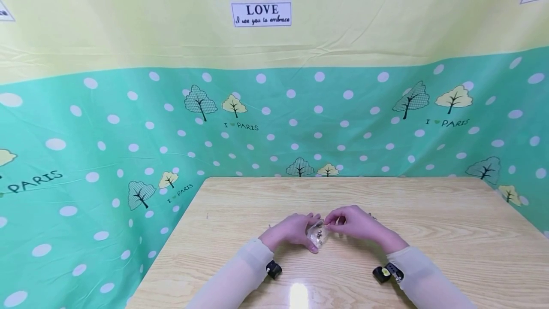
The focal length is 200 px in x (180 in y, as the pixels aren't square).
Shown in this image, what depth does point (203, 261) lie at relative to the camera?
1.755 feet

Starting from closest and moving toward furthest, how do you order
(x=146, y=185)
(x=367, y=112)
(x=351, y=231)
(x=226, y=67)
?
1. (x=351, y=231)
2. (x=226, y=67)
3. (x=367, y=112)
4. (x=146, y=185)

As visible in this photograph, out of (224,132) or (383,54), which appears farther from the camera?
(224,132)

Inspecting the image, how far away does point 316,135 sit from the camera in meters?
0.656

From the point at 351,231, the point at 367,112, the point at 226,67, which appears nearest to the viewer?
the point at 351,231

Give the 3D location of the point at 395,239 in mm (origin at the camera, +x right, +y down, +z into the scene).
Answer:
(252, 200, 425)

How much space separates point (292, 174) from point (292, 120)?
9.62 inches

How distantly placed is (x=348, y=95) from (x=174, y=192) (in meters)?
0.704

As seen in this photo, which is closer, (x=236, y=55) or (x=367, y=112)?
(x=236, y=55)

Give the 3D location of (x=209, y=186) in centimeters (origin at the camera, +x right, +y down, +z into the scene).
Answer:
(-26.5, 13.8, 77.2)

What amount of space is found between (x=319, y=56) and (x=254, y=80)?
179 millimetres

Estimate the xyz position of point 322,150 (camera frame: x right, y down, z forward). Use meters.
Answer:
(0.156, -0.016, 0.695)

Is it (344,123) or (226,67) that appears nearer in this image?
(226,67)

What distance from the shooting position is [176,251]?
0.562 m

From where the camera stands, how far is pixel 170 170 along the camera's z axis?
0.722 m

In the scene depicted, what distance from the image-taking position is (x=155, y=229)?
708 mm

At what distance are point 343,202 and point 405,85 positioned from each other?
1.351ft

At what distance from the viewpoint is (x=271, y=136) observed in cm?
66.0

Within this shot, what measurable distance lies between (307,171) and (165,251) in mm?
524

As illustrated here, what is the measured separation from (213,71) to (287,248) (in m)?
0.564

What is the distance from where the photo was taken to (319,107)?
0.588 meters

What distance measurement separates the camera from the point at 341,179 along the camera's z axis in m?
0.739

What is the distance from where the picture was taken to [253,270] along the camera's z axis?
0.407 m
